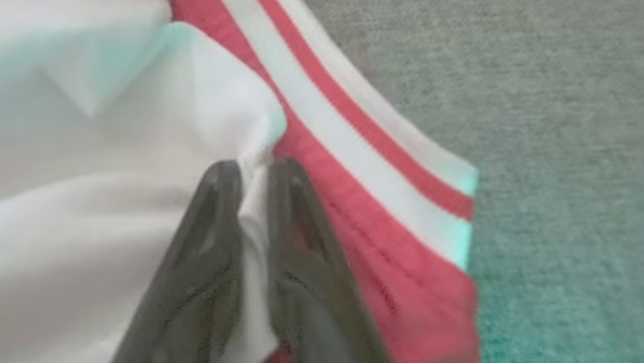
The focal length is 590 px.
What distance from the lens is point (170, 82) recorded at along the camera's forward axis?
102mm

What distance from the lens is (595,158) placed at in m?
0.113

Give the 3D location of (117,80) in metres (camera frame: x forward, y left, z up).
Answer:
(0.096, 0.035, 0.017)

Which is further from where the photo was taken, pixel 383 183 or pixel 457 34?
pixel 457 34

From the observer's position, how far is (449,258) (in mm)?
94

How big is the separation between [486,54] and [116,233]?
0.081 meters

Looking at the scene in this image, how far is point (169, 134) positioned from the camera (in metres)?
0.099

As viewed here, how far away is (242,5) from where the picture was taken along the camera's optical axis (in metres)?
0.116

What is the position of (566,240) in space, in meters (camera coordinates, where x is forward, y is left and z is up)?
(0.106, -0.041, -0.010)

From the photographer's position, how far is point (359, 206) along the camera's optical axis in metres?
0.098

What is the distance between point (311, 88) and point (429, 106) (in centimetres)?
2.3

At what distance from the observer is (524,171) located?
0.111 meters

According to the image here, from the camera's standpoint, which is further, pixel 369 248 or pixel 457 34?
pixel 457 34

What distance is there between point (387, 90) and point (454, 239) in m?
0.034

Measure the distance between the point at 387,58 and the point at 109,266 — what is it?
6.8 centimetres

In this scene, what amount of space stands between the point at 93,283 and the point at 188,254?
0.61 inches

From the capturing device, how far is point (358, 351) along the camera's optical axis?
0.219 ft

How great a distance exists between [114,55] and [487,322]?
0.244ft

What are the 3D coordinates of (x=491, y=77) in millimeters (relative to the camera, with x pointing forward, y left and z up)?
(120, -33, 21)

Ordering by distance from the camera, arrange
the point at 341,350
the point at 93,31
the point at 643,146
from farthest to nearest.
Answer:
1. the point at 643,146
2. the point at 93,31
3. the point at 341,350

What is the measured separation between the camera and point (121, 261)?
0.273 ft

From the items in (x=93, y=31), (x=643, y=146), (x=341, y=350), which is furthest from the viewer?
(x=643, y=146)
